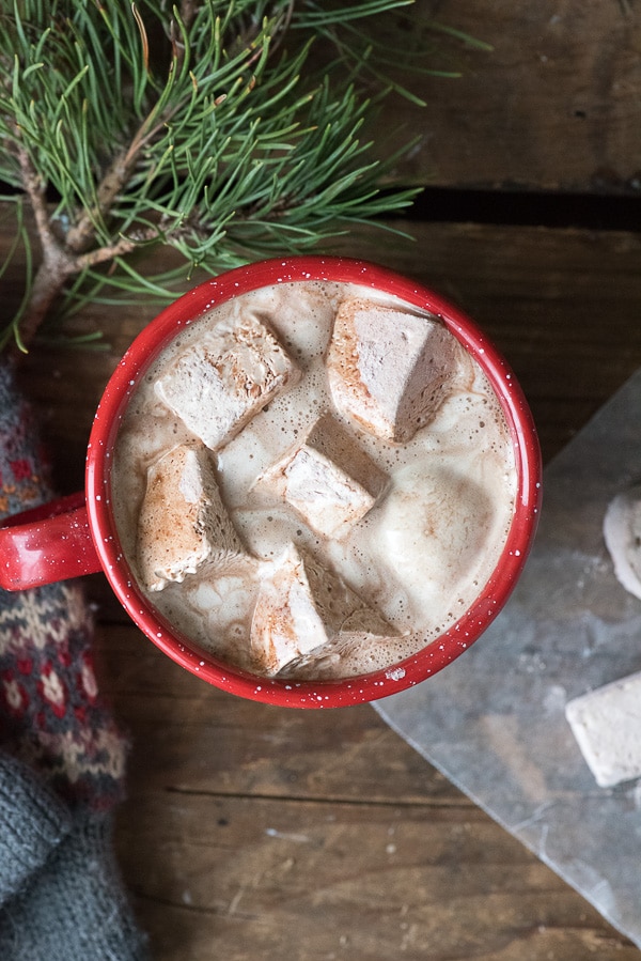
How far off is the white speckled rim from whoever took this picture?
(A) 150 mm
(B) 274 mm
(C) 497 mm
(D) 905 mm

B

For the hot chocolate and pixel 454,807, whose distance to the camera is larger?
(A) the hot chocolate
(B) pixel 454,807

B

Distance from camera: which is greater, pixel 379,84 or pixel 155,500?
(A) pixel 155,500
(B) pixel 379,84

B

